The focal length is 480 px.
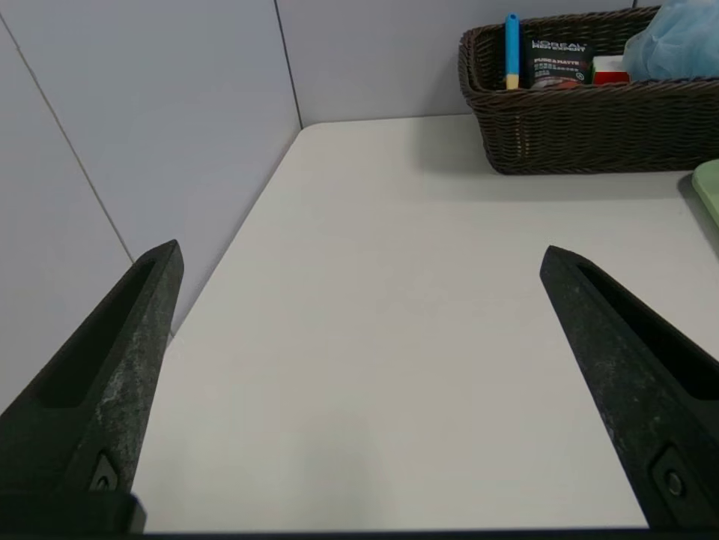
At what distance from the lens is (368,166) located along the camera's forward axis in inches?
22.25

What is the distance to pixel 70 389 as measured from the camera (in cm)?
7.3

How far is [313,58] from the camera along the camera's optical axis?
62.9cm

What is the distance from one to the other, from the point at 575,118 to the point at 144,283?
43.3 centimetres

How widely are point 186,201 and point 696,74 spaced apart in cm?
43.9

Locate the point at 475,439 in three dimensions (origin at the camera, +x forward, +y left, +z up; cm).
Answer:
(29.5, -6.9, -10.1)

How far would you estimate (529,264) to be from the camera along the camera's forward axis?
40.5 centimetres

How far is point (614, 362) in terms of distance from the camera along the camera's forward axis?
0.307 feet

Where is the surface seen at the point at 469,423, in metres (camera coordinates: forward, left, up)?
(0.304, -0.068, -0.094)

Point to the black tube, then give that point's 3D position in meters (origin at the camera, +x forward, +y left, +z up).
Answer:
(556,64), at (0.514, -0.204, 0.213)

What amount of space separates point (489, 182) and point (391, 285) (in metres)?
0.18

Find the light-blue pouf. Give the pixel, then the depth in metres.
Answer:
[710, 37], 0.404 metres

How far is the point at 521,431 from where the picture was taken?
29.5 cm

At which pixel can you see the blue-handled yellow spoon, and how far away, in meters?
(511,49), 0.536 meters

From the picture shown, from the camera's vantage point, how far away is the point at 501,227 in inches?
17.54

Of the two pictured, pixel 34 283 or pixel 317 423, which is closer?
pixel 34 283

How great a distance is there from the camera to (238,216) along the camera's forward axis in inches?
20.11

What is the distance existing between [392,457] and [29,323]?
22.6 centimetres

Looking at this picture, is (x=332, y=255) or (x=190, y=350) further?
(x=332, y=255)

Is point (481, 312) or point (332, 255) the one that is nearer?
point (481, 312)
